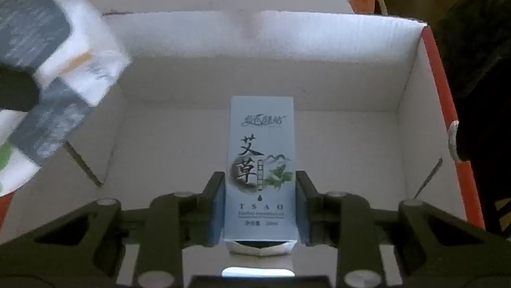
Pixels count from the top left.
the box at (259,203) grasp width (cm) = 3
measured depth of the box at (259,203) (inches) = 5
